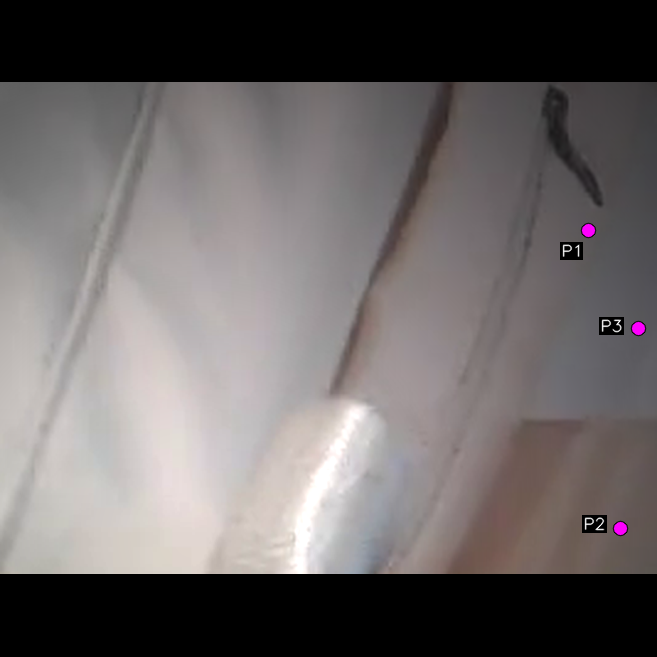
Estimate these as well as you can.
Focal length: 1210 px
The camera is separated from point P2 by 37.6cm.
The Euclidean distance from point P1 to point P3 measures 3.6cm.
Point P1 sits 39.9cm from the camera.
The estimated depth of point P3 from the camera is 39.6cm.
